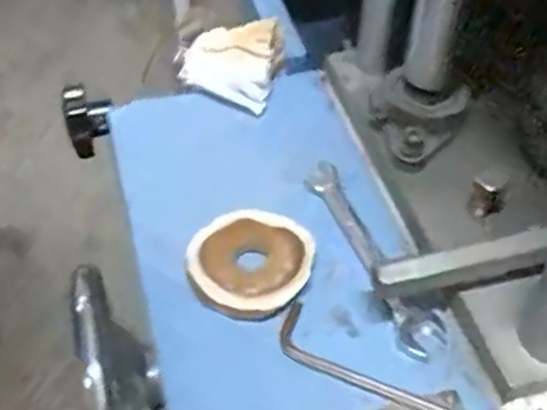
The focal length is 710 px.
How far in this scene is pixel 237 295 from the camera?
1.302 ft

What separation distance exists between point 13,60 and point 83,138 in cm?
157.6

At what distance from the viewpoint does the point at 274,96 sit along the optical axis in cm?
53.1

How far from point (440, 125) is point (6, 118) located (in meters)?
1.680

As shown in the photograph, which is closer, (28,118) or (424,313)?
(424,313)

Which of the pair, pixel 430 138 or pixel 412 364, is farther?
pixel 430 138

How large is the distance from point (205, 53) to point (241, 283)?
192 mm

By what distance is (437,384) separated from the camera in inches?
14.95

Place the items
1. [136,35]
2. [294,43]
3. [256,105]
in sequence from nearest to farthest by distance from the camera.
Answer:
[256,105] < [294,43] < [136,35]

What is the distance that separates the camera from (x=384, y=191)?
461 millimetres

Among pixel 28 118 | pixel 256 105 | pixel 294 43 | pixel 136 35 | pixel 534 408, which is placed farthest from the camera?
pixel 136 35

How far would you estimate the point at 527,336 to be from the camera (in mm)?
377

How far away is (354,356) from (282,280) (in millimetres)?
58

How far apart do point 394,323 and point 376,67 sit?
196 millimetres

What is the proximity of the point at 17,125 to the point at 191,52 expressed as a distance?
59.68 inches

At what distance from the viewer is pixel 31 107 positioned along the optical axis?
1.927 m

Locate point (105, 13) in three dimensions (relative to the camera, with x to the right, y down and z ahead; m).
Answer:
(-0.504, -0.575, 2.112)

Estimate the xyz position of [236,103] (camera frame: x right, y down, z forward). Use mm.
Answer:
(-27, -74, 516)

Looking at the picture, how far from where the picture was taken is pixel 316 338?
0.398m

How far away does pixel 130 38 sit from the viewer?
2.116 m

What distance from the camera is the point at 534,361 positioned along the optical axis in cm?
36.6

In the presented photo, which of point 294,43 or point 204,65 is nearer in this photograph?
point 204,65

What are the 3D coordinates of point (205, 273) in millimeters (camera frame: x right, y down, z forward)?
(-39, 39, 407)
